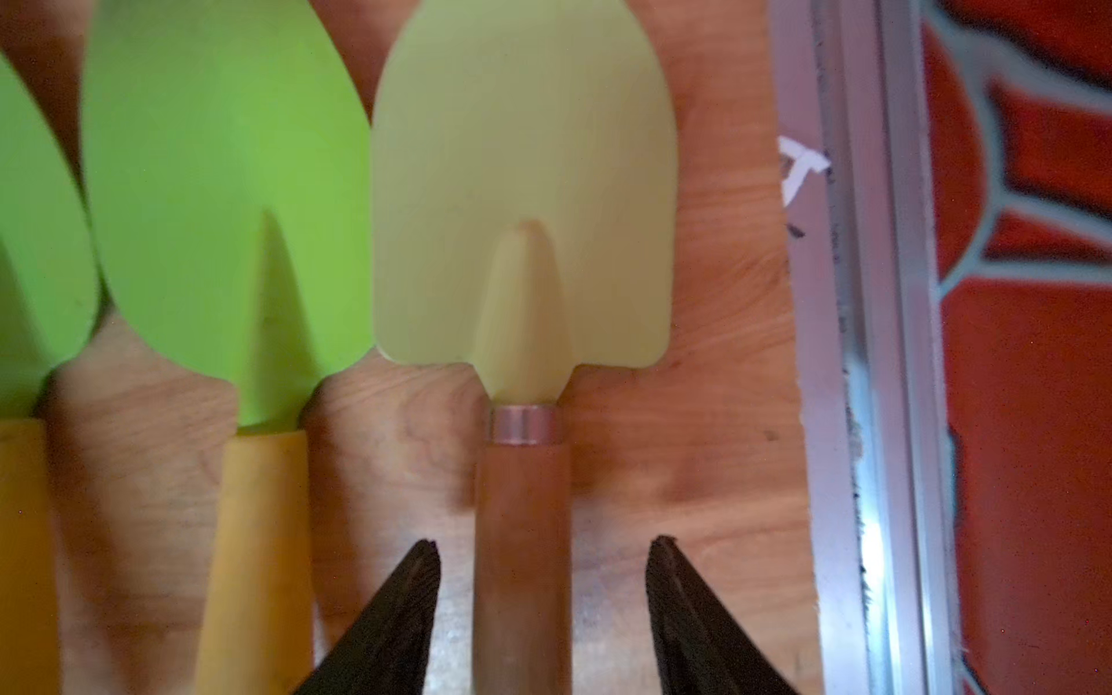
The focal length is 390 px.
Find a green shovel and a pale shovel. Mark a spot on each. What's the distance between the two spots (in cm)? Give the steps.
Green shovel: at (222, 211), depth ≈ 9.4 cm
Pale shovel: at (524, 240), depth ≈ 9.7 cm
Offset across the image ≈ 7.3 cm
Depth offset = 9.7 - 9.4 = 0.3 cm
Distance = √(offset across the image² + depth offset²) = √(7.3² + 0.3²) = 7.3 cm
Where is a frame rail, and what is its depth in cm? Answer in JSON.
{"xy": [867, 362], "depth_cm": 14.2}
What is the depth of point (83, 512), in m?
0.106
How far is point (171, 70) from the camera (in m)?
0.091
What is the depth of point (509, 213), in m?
0.097
